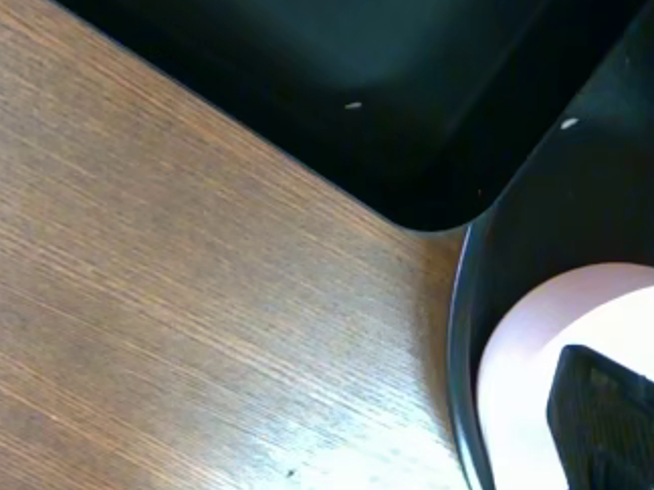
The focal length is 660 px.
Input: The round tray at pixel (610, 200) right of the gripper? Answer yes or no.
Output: yes
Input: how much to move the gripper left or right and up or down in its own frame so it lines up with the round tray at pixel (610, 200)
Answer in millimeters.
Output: right: 145, down: 56
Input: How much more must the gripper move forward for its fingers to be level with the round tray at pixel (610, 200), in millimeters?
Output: 150
